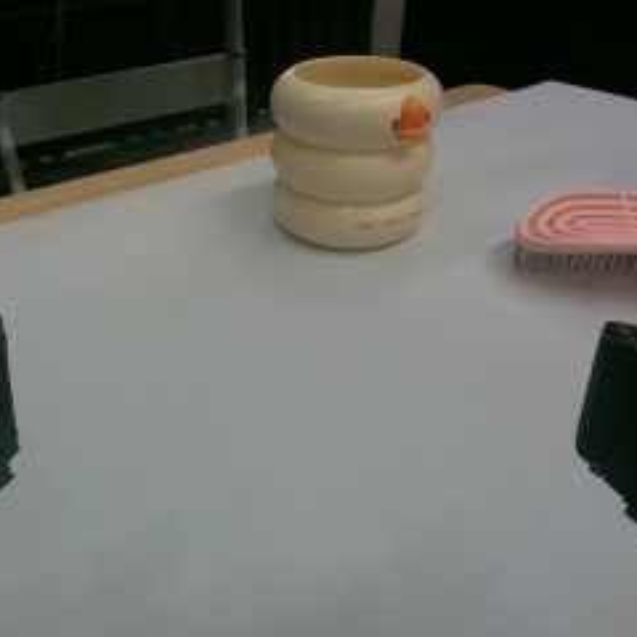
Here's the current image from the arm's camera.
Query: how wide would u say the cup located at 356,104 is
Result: Approx. 9.7 cm.
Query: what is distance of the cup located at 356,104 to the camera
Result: Approx. 31.4 cm.
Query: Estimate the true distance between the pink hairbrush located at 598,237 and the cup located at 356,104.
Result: Approx. 15.0 cm.
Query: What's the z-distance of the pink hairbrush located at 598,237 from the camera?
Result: Approx. 31.1 cm.
